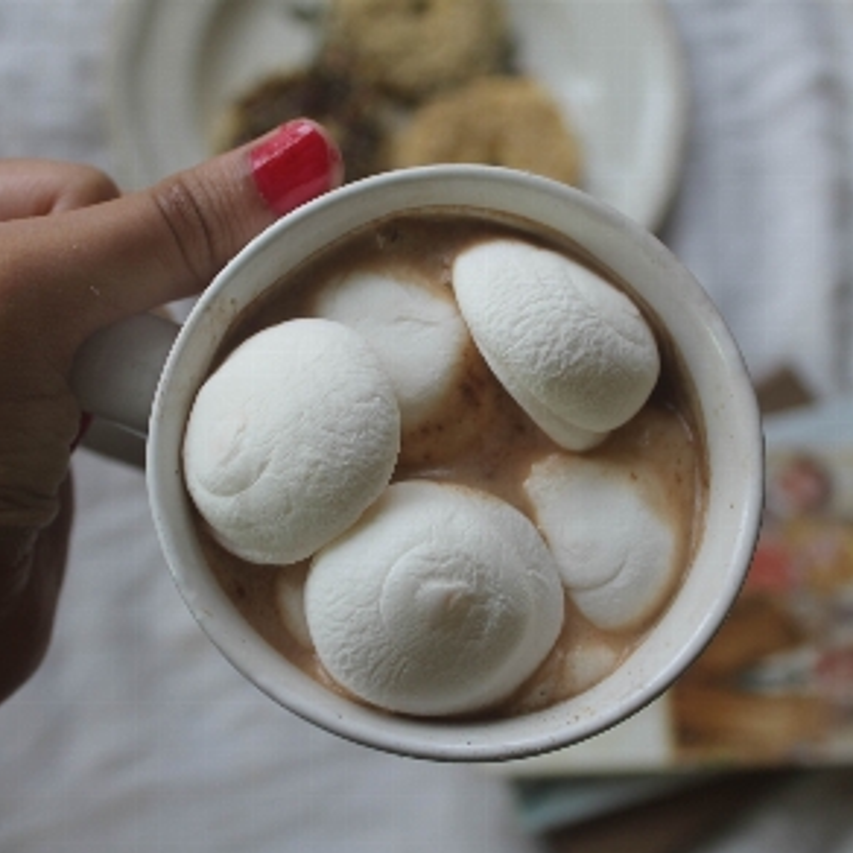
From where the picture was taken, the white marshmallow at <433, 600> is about 22.8 cm away.
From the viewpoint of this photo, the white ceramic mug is 24.9 cm away.
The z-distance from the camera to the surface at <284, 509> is 22.9 cm.
